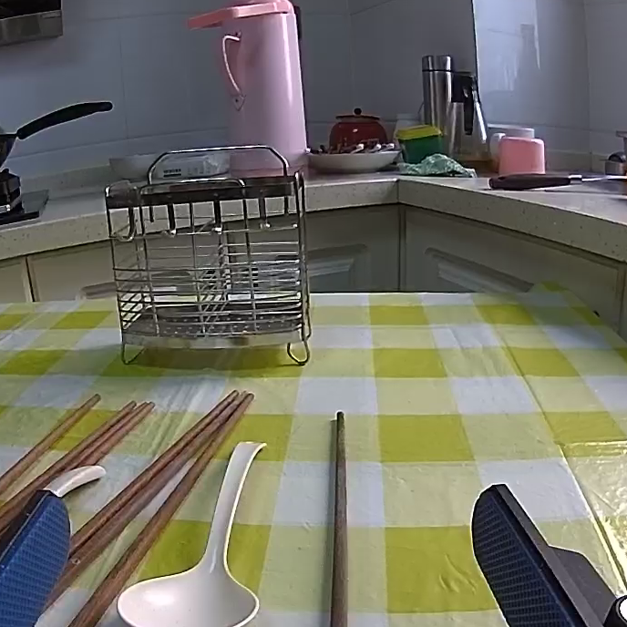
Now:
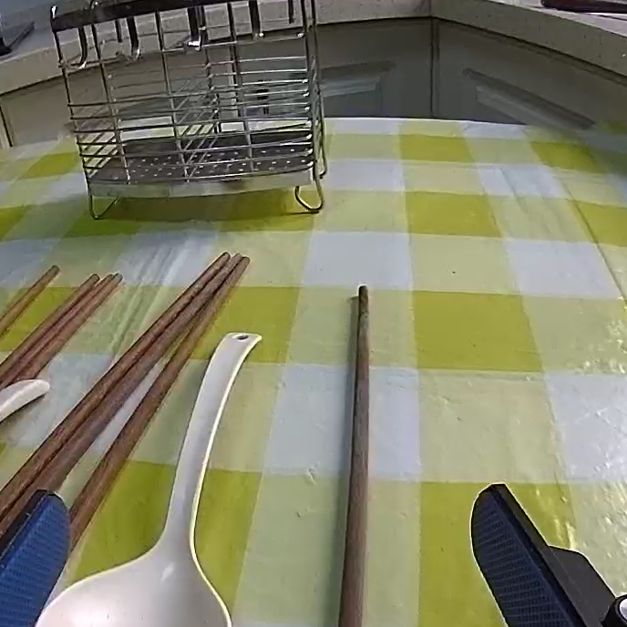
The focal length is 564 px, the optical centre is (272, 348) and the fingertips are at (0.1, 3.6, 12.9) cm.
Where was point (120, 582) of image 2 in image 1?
[174, 582]
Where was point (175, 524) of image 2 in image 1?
[212, 551]
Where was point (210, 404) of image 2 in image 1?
[233, 482]
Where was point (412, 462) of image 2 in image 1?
[378, 517]
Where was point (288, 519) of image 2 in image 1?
[292, 551]
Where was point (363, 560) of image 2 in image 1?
[346, 572]
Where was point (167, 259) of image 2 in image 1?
[189, 394]
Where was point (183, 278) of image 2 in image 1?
[203, 407]
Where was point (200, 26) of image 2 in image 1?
[223, 217]
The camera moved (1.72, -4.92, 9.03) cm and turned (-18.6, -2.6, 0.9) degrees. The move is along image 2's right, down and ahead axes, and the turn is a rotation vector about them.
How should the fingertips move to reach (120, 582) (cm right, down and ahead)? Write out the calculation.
In image 1: (174, 582)
Lens distortion: significant, but it mostly cancels in the depth
With the camera's turn undone = (174, 582) rotated by (18.6, 2.6, -0.9) degrees = (209, 387)
Disparity in y = 387 - 582 = -195 px
Pixels from centre = 387 - 348 = 39 px
Depth = (focal length × move down - pixels from centre × move ahead) / disparity = (564 × (-4.92) - 39 × 9.03) / (-195) = (-2774.88 - 352.17) / (-195) = -3127.05 / (-195) = 16.0 cm
Right of the camera ≈ -4.7 cm
Down from the camera ≈ 7.3 cm
Offset = (right, down, depth) - fingertips = (-4.7, 7.3, 16.0) - (0.1, 3.6, 12.9) = (-4.8, 3.7, 3.1) cm
If I closed now, would that point be between the fingertips? no
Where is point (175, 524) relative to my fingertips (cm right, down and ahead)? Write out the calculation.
In image 1: (212, 551)
Lens distortion: small
With the camera's turn undone = (212, 551) rotated by (18.6, 2.6, -0.9) degrees = (242, 360)
Disparity in y = 360 - 524 = -164 px
Pixels from centre = 360 - 348 = 12 px
Depth = (focal length × move down - pixels from centre × move ahead) / disparity = (564 × (-4.92) - 12 × 9.03) / (-164) = (-2774.88 - 108.36) / (-164) = -2883.24 / (-164) = 17.6 cm
Right of the camera ≈ -3.2 cm
Down from the camera ≈ 5.8 cm
Offset = (right, down, depth) - fingertips = (-3.2, 5.8, 17.6) - (0.1, 3.6, 12.9) = (-3.3, 2.2, 4.7) cm
If I closed now, would that point be between the fingertips? no
